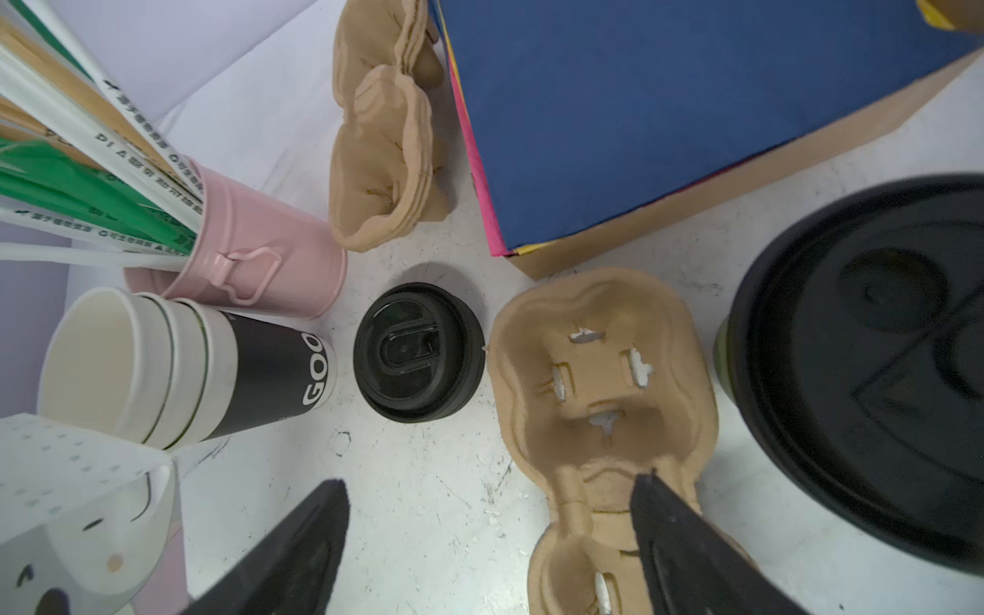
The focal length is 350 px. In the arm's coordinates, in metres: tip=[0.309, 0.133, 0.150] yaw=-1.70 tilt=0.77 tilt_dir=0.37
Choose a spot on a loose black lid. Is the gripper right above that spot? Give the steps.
Loose black lid: pixel (418, 352)
Spot straight below the gripper: (574, 432)
Offset right in the picture ≈ -0.092 m
Offset up in the picture ≈ 0.043 m
Picture right, in the arm's axes = (cos(yaw), sin(yaw)) = (cos(-1.70), sin(-1.70)) = (-0.129, -0.992)
Picture up, in the arm's axes = (-sin(yaw), cos(yaw)) = (0.992, -0.129)
Move = offset right × picture right + offset up × picture up = -0.092 × (-0.129, -0.992) + 0.043 × (0.992, -0.129) = (0.055, 0.086) m
Goal = tip + move = (0.309, 0.133) + (0.055, 0.086) = (0.364, 0.219) m
Distance to move = √(0.055² + 0.086²) = 0.102 m
Lined up (within 0.02 m)? 0.102 ≥ 0.02, so no
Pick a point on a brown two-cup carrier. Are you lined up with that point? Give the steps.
Brown two-cup carrier: pixel (600, 372)
Spot straight below the gripper: (574, 432)
Offset right in the picture ≈ 0.016 m
Offset up in the picture ≈ 0.032 m
Picture right, in the arm's axes = (cos(yaw), sin(yaw)) = (cos(-1.70), sin(-1.70)) = (-0.129, -0.992)
Picture up, in the arm's axes = (-sin(yaw), cos(yaw)) = (0.992, -0.129)
Move = offset right × picture right + offset up × picture up = 0.016 × (-0.129, -0.992) + 0.032 × (0.992, -0.129) = (0.030, -0.020) m
Goal = tip + move = (0.309, 0.133) + (0.030, -0.020) = (0.339, 0.113) m
Distance to move = √(0.030² + (-0.020)²) = 0.036 m
Lined up (within 0.02 m)? 0.036 ≥ 0.02, so no
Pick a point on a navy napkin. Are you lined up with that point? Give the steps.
Navy napkin: pixel (613, 106)
Spot straight below the gripper: (574, 432)
Offset right in the picture ≈ 0.035 m
Offset up in the picture ≈ 0.163 m
Picture right, in the arm's axes = (cos(yaw), sin(yaw)) = (cos(-1.70), sin(-1.70)) = (-0.129, -0.992)
Picture up, in the arm's axes = (-sin(yaw), cos(yaw)) = (0.992, -0.129)
Move = offset right × picture right + offset up × picture up = 0.035 × (-0.129, -0.992) + 0.163 × (0.992, -0.129) = (0.157, -0.056) m
Goal = tip + move = (0.309, 0.133) + (0.157, -0.056) = (0.466, 0.077) m
Distance to move = √(0.157² + (-0.056)²) = 0.167 m
Lined up (within 0.02 m)? 0.167 ≥ 0.02, so no
